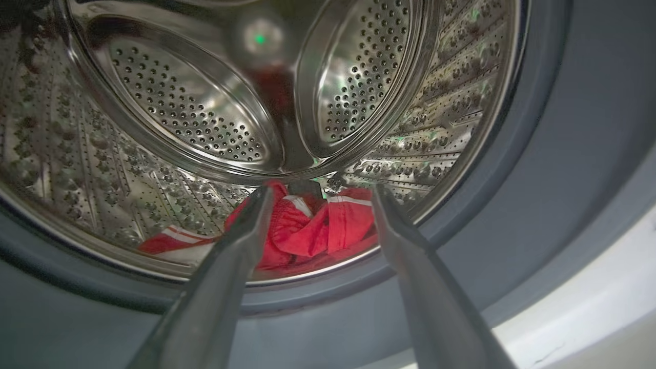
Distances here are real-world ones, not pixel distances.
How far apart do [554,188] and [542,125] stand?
36mm

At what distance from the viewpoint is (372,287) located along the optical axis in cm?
23.1

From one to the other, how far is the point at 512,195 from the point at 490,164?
0.029 meters

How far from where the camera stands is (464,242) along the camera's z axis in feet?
0.622

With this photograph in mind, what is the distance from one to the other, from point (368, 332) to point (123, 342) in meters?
0.165

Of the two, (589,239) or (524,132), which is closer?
(589,239)

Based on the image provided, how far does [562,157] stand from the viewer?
129 millimetres

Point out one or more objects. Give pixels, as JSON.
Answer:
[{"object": "perforated steel drum", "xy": [195, 117]}]

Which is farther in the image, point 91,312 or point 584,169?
point 91,312

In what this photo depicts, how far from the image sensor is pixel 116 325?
154 millimetres

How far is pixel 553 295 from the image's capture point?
0.521 feet

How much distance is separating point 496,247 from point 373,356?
0.115 metres

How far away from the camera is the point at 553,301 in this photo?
16.3 centimetres

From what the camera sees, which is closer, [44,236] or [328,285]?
[44,236]

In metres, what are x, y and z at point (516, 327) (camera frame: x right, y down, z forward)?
(0.143, 0.112, 0.183)

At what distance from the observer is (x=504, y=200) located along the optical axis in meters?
0.167

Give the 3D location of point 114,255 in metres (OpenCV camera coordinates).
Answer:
(-0.155, 0.056, 0.181)

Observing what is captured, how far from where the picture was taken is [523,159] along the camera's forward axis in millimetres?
155
